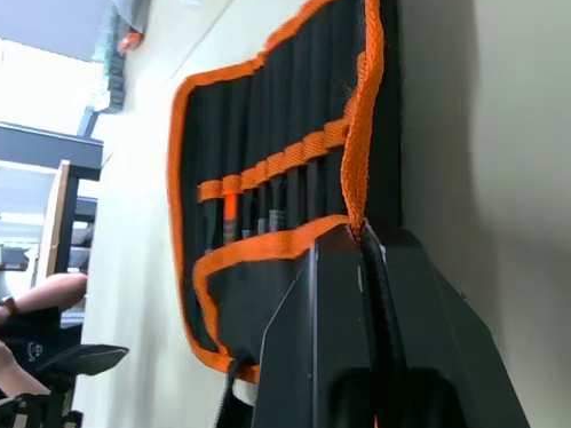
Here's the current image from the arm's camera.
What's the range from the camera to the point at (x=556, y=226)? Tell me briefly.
Around 9.6 centimeters.
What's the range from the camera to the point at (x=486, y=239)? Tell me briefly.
Around 11.1 centimeters.
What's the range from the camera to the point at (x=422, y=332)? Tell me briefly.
Around 6.2 centimeters.
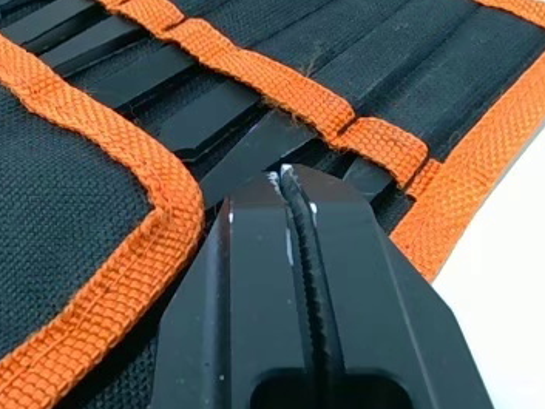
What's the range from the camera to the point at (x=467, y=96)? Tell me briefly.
Around 13.4 centimeters.
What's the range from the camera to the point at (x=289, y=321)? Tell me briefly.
Around 6.3 centimeters.
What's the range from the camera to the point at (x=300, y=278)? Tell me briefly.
Around 7.0 centimeters.
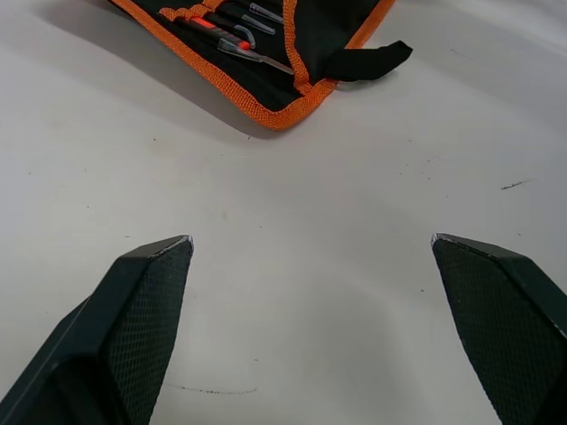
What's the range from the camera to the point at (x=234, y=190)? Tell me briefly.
Around 15.8 centimeters.
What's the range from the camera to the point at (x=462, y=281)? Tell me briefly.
Around 8.6 centimeters.
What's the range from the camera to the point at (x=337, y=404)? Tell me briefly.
Around 11.6 centimeters.
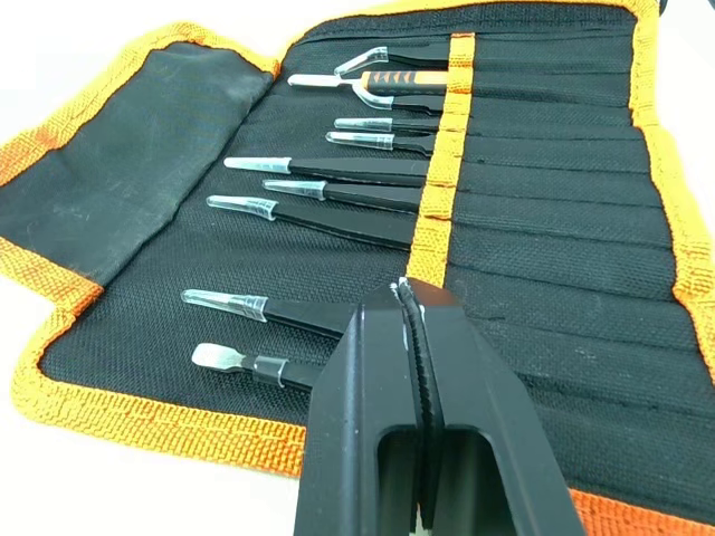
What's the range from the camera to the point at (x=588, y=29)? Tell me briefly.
Around 19.0 centimeters.
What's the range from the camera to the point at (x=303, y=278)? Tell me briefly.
Around 12.8 centimeters.
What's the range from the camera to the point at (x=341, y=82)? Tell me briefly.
Around 20.1 centimeters.
